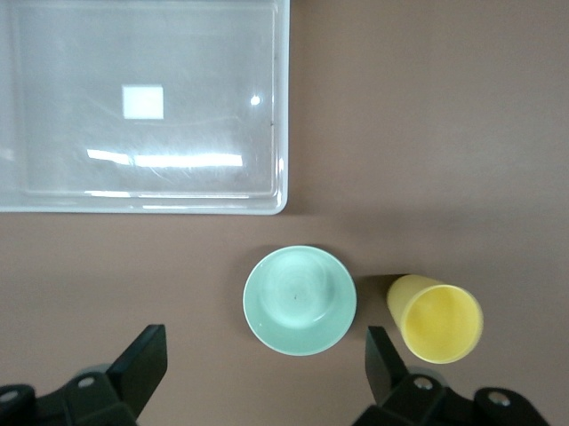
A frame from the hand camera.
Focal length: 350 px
The sideways correction needed to align the end effector with the yellow cup is 176 millimeters to the right.
The fingertips would draw level with the yellow cup after a forward move of 210 millimeters.
In the gripper's forward direction, the gap from the tips to the bowl at (299,293) measures 230 millimeters.
